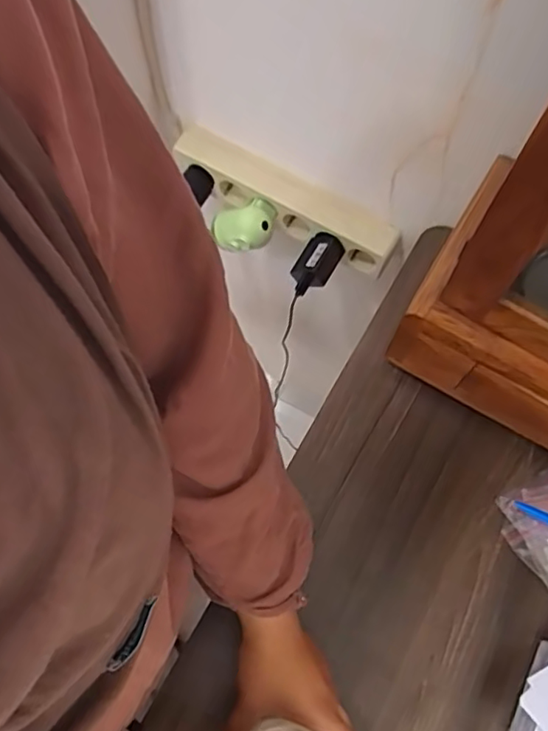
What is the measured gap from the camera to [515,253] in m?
0.405

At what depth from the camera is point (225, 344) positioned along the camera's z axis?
1.000 ft

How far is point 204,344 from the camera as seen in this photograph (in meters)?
0.302

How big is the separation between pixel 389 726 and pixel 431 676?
5.7cm

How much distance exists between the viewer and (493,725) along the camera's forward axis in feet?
1.506

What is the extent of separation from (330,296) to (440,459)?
46.7 cm

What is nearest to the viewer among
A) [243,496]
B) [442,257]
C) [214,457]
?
[214,457]

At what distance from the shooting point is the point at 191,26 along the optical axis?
63.7cm

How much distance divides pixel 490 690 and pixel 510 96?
49.2 cm

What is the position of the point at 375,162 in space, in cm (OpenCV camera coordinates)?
(10.8, -20.8, 66.3)

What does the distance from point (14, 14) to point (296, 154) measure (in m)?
0.556

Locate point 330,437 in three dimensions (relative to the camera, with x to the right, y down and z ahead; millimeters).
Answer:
(56, 76, 580)

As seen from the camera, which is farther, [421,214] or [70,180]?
[421,214]

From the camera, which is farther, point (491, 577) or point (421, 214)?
point (421, 214)

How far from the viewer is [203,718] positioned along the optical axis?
488 mm

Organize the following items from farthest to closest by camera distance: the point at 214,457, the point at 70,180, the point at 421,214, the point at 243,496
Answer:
1. the point at 421,214
2. the point at 243,496
3. the point at 214,457
4. the point at 70,180

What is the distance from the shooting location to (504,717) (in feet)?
1.513

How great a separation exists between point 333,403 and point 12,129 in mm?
454

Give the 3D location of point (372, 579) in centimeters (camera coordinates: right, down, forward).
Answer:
(9.2, 20.2, 51.9)

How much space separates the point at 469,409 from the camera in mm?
566

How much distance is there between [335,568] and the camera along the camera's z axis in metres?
0.526

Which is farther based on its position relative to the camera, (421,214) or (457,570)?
(421,214)

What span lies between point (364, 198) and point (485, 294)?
0.987 feet
